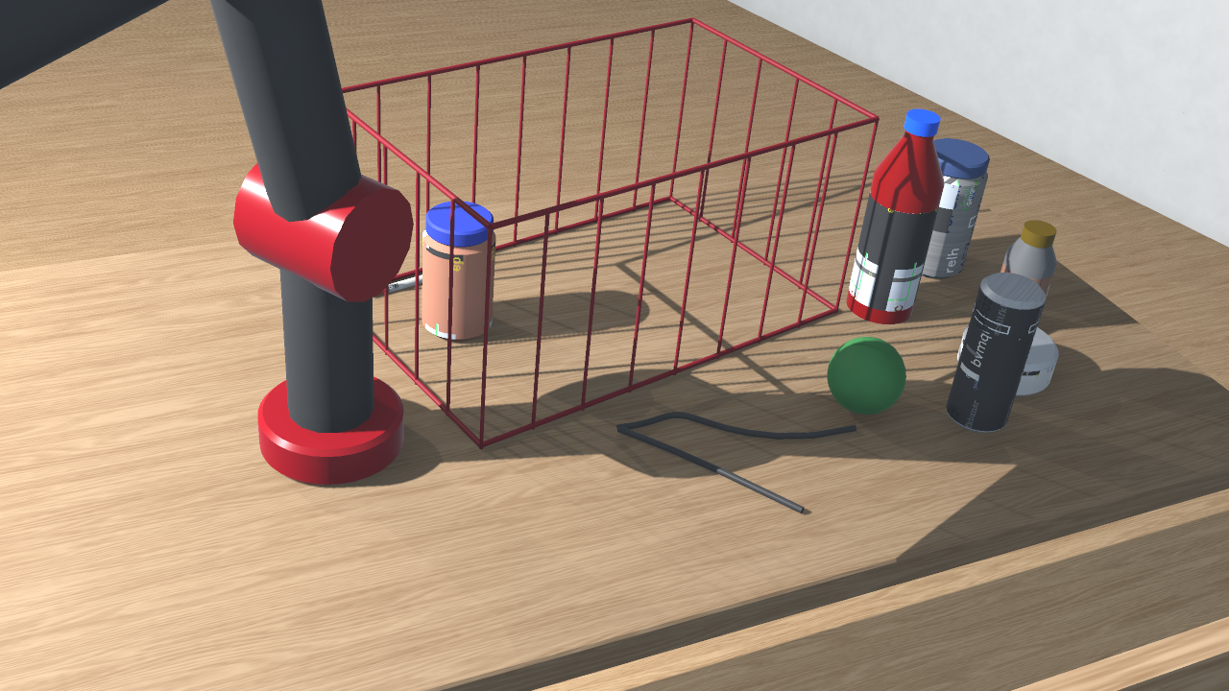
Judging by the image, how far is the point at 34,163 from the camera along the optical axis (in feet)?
10.575

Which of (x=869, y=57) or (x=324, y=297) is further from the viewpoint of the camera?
(x=869, y=57)

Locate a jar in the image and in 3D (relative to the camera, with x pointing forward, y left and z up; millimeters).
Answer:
(464, 272), at (1167, 129, 63)

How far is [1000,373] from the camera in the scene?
112.9cm

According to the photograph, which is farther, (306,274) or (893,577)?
(893,577)

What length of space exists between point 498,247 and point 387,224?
0.393 meters

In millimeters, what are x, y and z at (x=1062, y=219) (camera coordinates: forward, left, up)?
(3453, -1136, 320)

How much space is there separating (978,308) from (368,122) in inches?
105.41

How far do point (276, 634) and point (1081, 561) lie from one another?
1811mm

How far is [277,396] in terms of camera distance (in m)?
1.067

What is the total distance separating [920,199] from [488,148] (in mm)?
2382

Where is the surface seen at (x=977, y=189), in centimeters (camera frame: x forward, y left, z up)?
(132.3, -35.3, 15.2)

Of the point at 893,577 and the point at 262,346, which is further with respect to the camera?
the point at 262,346

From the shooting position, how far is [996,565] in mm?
2352

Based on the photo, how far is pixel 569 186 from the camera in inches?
132.46

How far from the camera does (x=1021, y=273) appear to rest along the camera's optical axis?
1275 mm

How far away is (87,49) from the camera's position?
3.784 meters

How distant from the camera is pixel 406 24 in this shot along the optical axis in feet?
13.576
